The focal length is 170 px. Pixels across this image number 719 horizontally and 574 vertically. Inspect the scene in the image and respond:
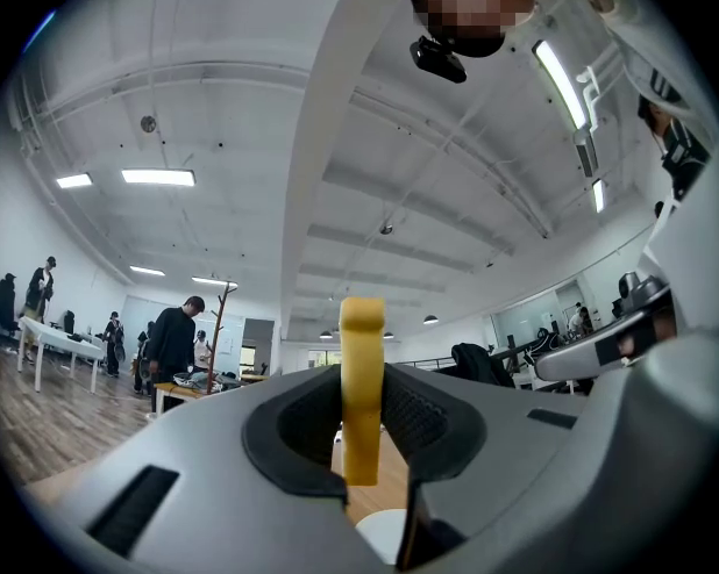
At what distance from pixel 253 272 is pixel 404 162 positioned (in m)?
5.167

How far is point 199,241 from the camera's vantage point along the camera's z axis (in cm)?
349.7

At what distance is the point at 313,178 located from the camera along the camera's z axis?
0.996m

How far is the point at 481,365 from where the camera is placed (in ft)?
3.454

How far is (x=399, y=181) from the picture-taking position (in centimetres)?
262.5

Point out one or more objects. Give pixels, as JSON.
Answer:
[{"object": "bread slice", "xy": [361, 387]}]

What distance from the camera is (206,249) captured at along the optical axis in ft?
12.571

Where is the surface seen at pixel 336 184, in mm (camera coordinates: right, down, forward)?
(-348, -1572, 2431)

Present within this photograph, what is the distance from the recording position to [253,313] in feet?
17.189

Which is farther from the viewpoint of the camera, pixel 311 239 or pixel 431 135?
pixel 311 239

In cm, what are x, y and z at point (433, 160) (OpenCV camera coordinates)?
(111.8, -190.3, 218.3)

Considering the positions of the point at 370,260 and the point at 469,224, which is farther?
the point at 370,260

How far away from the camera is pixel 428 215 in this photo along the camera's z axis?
10.090 ft

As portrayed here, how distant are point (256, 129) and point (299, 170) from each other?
1898 mm

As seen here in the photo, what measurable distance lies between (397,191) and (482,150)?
1.503 m

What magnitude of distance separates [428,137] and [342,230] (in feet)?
8.213

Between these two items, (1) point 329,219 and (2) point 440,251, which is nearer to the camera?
(1) point 329,219

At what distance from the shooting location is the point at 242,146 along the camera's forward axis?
184.9 cm
